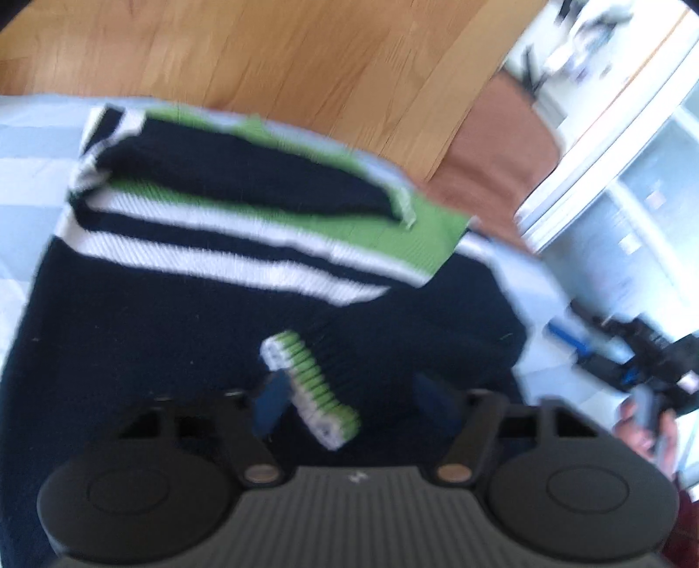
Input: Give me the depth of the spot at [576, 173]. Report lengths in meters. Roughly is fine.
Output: About 0.59m.
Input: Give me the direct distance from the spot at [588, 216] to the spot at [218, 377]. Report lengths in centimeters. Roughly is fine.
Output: I get 78cm.
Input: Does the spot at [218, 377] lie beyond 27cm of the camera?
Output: nope
